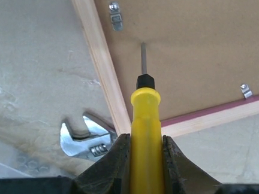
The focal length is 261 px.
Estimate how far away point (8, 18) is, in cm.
20.6
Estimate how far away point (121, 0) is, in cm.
20.4
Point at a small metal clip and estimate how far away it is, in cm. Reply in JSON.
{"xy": [116, 15], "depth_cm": 20.8}
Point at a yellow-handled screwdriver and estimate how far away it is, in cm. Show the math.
Pixel: (147, 122)
Opposite edges: (131, 135), (161, 135)
Span in the image = 161 - 131 = 30 px
True span: about 1.6 cm
Distance from the camera = focal length * true span / span in the image = 261 * 1.6 / 30 = 13.9 cm
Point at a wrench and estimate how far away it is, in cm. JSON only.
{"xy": [87, 141], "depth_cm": 25.6}
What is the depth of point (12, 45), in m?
0.215
